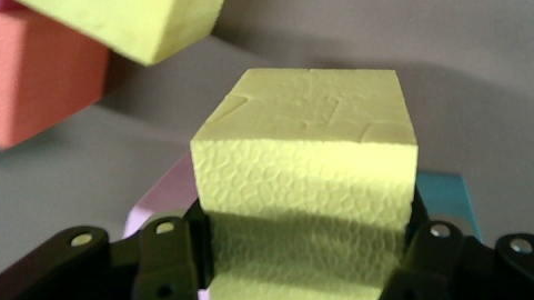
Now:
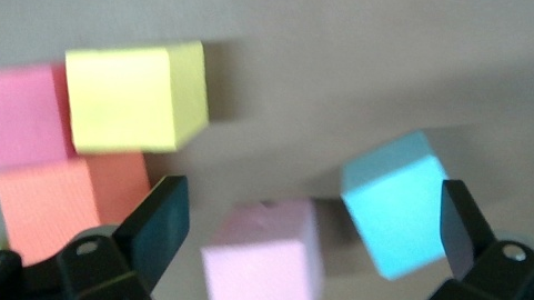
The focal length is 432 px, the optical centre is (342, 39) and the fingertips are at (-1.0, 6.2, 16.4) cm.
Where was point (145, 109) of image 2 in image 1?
out of view
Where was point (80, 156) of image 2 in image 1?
[18, 5]
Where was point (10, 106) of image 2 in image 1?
out of view
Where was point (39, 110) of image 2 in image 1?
out of view
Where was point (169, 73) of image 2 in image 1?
out of view
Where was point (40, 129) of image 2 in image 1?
out of view
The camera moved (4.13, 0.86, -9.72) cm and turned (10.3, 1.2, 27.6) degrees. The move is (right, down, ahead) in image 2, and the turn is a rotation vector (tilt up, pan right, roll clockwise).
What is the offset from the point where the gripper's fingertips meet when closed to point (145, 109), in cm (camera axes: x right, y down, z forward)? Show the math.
Same point in image 1: out of view, so can't triangulate
Estimated depth ≈ 25.6 cm
Right of the camera = (x - centre x) * depth / focal length = (145 - 342) * 25.6 / 432 = -11.7 cm
Down from the camera = (y - centre y) * depth / focal length = (109 - 39) * 25.6 / 432 = 4.1 cm
Offset = (right, down, depth) - fingertips = (-11.7, 4.1, 25.6) - (-1.0, 6.2, 16.4) = (-10.7, -2.1, 9.2) cm
Between the fingers? no
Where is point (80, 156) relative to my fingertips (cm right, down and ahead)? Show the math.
Same point in image 1: (18, 5)
Lens distortion: small
Corrected for the turn = (18, 5) rotated by (-10.3, -1.2, -27.6) degrees = (33, 245)
Parallax in y = 245 - 156 = 89 px
Pixels from centre = 245 - 39 = 206 px
Depth = (focal length * move down - pixels from centre * move ahead) / parallax = (432 * 0.86 - 206 * (-9.72)) / 89 = (371.52 - (-2002.32)) / 89 = 2373.84 / 89 = 26.7 cm
Right of the camera ≈ -16.4 cm
Down from the camera ≈ 7.3 cm
Offset = (right, down, depth) - fingertips = (-16.4, 7.3, 26.7) - (-1.0, 6.2, 16.4) = (-15.4, 1.1, 10.3) cm
Between the fingers? no
